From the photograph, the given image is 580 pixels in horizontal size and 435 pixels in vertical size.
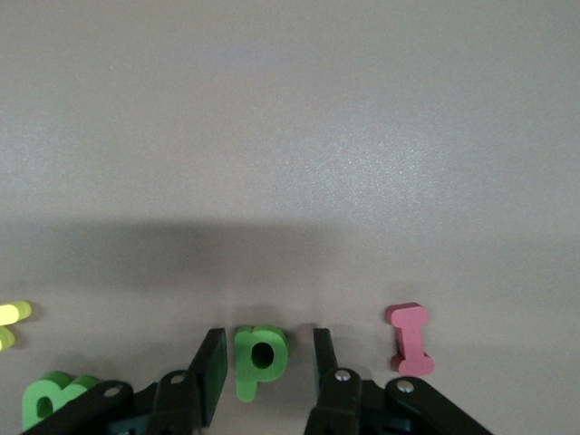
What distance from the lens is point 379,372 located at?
0.164 metres

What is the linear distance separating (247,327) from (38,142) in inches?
5.02

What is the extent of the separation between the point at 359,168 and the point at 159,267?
10.3 cm

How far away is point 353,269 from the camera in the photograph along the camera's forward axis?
0.534 feet

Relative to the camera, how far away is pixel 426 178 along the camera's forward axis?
162mm

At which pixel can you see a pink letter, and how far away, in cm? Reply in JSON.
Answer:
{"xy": [410, 338], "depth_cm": 15.6}

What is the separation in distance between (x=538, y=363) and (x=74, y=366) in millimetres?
218

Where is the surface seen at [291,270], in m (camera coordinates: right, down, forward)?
(0.000, 0.024, 0.162)

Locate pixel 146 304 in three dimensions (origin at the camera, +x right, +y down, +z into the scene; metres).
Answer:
(-0.067, 0.040, 0.161)

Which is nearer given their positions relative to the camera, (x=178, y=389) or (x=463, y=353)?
(x=178, y=389)

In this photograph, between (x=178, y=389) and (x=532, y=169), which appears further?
(x=532, y=169)

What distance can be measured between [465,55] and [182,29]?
13.1 centimetres

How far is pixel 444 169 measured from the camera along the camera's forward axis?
16.2cm

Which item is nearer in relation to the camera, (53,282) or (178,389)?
(178,389)

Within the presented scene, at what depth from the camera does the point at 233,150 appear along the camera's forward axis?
6.32 inches

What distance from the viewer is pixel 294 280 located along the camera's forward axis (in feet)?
0.533

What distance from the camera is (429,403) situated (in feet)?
0.325

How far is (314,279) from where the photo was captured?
16.3cm
